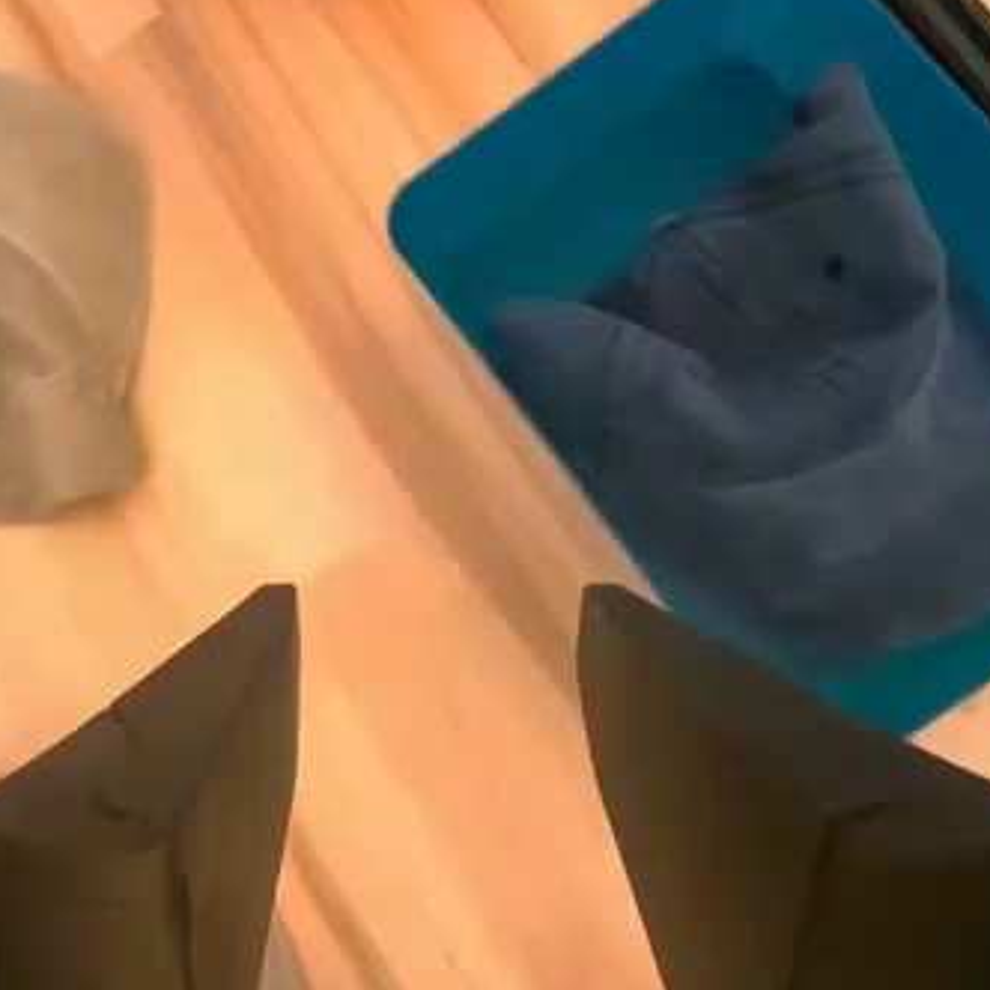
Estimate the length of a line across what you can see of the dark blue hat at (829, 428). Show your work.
Real size ≈ 18.2 cm
Opposite edges: (676, 219), (970, 622)
Size in pixels = √((970 - 676)² + (622 - 219)²) = 499 px
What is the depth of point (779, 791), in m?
0.07
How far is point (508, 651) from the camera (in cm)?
39.5
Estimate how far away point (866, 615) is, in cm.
34.2
